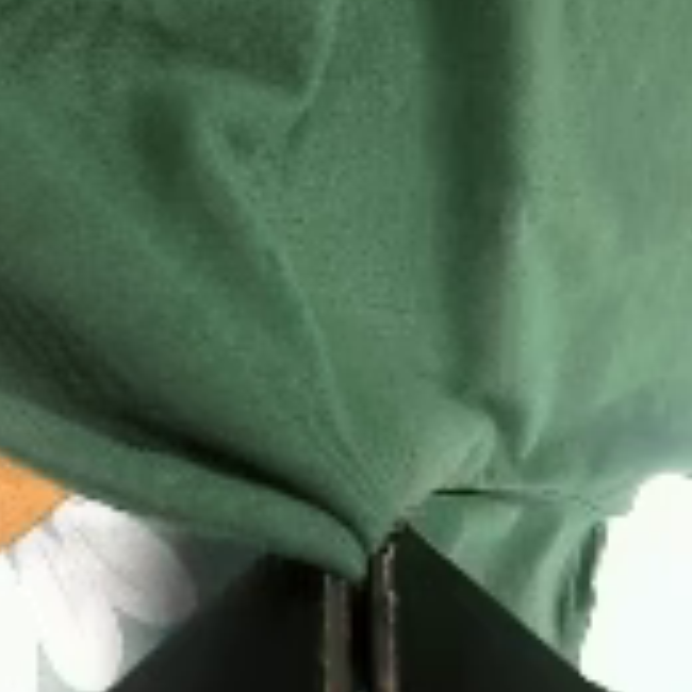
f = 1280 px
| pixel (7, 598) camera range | 8 inches |
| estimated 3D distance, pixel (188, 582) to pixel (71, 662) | 1 inch |
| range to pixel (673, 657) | 17 inches |
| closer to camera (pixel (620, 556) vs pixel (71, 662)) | pixel (71, 662) |
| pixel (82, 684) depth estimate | 9 inches |
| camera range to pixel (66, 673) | 9 inches |
